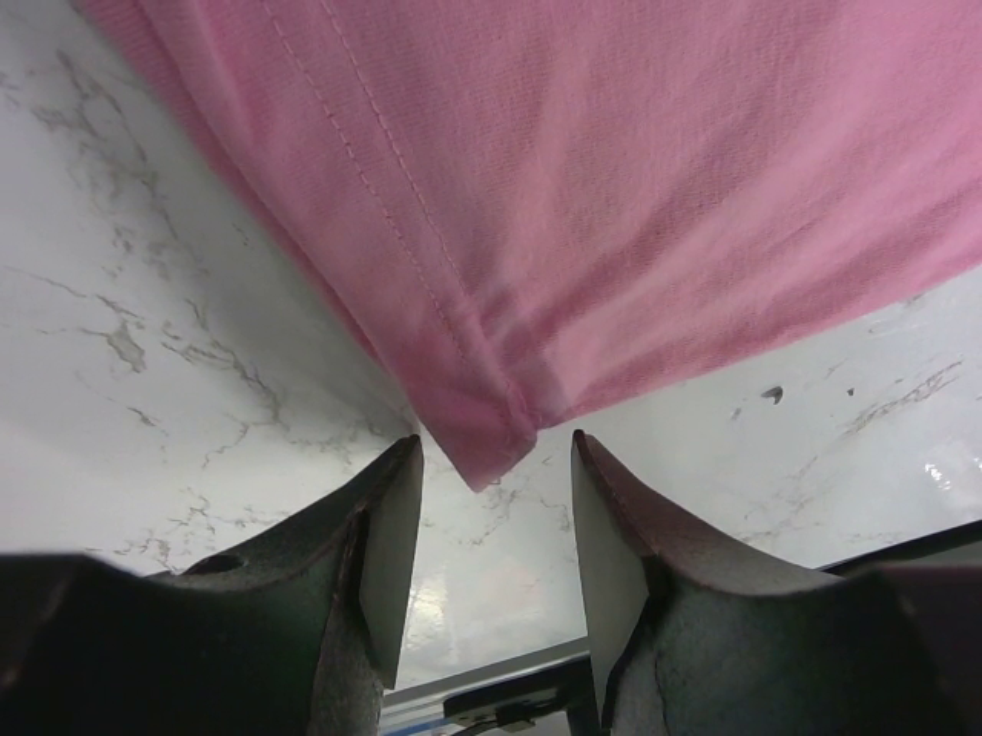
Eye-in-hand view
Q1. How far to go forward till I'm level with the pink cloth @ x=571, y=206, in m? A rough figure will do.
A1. about 0.01m

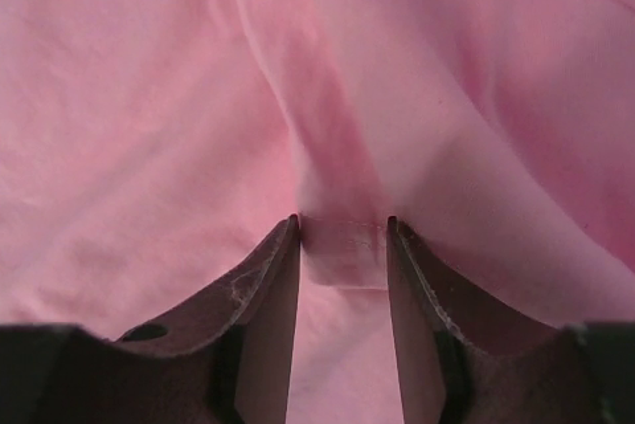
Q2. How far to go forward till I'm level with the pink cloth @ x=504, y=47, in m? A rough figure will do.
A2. about 0.03m

